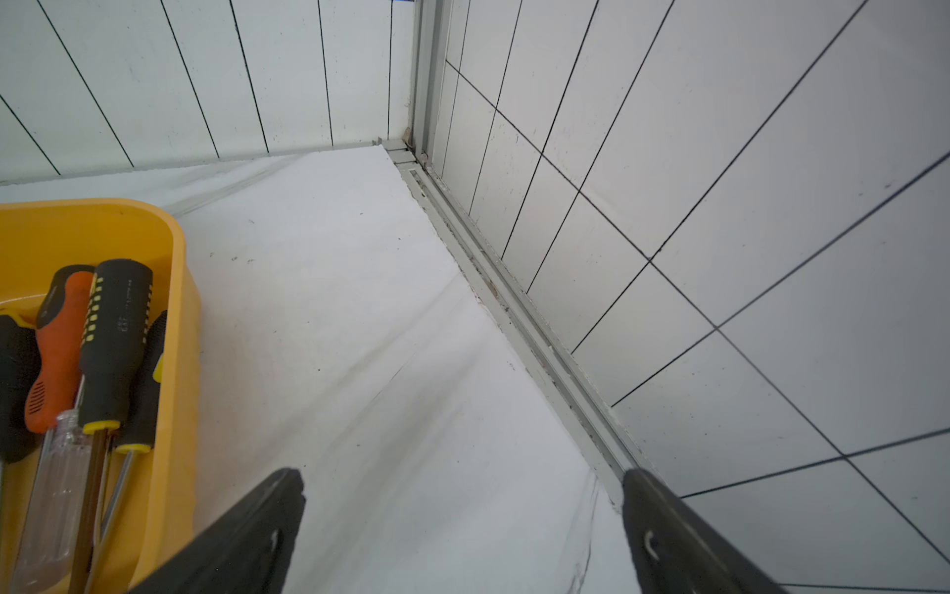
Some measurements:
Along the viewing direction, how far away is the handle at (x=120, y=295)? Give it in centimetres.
About 19.5 cm
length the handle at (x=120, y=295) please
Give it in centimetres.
About 9.3 cm
